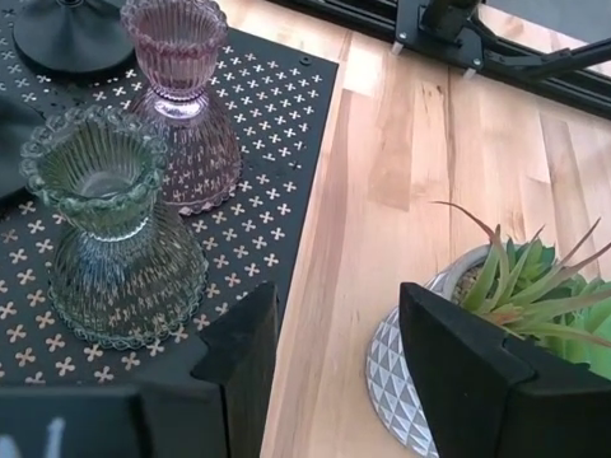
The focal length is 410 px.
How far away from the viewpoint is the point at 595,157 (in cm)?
55.5

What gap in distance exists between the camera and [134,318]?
169mm

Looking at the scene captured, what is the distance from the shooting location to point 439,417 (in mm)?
82

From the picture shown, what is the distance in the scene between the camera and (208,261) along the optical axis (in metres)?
0.204

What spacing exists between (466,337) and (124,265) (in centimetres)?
12.5

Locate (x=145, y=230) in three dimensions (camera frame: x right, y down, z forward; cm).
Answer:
(-5.7, 0.1, 14.7)

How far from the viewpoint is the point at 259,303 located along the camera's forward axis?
0.299 feet

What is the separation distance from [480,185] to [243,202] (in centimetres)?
34.5

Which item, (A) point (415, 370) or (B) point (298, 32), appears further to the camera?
(B) point (298, 32)

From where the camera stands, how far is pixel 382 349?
306mm

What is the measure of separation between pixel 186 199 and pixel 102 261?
0.209 ft

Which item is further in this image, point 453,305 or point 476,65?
point 476,65

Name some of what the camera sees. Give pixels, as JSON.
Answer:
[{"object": "green ribbed glass cup", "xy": [103, 229]}]

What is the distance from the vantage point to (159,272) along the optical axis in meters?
0.165

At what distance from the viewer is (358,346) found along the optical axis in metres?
0.346

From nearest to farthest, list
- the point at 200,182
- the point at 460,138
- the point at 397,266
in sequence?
1. the point at 200,182
2. the point at 397,266
3. the point at 460,138

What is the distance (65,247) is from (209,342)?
113mm

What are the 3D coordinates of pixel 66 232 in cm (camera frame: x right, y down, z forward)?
(-9.2, 0.1, 15.7)
